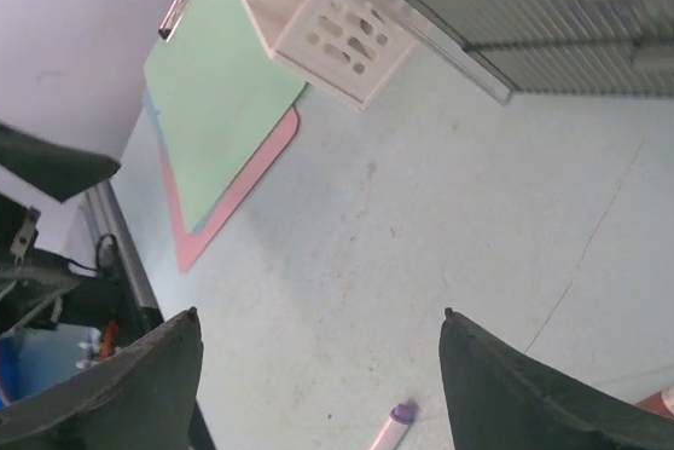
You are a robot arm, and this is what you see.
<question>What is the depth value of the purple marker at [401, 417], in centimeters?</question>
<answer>~30.0 centimeters</answer>
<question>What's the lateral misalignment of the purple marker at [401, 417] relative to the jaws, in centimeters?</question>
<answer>4.5 centimeters right</answer>
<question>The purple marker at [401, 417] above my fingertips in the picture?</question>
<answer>no</answer>
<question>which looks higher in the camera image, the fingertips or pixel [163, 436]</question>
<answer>the fingertips</answer>
